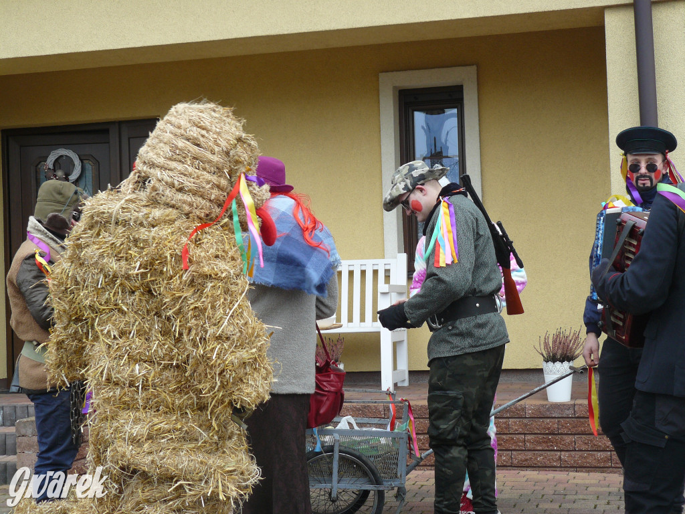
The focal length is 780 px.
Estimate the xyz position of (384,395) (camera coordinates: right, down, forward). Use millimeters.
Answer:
(357, 1186, 6695)

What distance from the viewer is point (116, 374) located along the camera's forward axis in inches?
101

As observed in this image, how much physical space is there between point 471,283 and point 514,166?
386 cm

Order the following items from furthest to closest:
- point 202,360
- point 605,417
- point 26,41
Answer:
point 26,41, point 605,417, point 202,360

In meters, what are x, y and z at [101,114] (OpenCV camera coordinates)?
(-2.55, -1.51, 8.27)

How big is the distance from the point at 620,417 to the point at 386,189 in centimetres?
414

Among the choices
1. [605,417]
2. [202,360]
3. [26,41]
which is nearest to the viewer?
[202,360]

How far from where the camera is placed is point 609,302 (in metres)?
3.26

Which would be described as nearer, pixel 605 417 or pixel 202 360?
pixel 202 360

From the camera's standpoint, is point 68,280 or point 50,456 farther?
point 50,456

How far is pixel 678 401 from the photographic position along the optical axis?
3.00 metres

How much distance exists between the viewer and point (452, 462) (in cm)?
379

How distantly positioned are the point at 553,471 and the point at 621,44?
3193mm

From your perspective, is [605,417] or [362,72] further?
[362,72]

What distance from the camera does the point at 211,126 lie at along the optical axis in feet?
9.01

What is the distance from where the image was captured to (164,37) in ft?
21.6

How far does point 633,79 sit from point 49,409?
4.52 metres

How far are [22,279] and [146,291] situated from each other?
2.14 m

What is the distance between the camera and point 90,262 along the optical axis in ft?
8.54

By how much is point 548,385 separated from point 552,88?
3527 millimetres

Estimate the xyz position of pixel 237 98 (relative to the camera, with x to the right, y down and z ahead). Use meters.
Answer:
(-1.08, -1.64, 8.10)

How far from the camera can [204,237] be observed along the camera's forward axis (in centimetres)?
259

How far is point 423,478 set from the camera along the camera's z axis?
230 inches
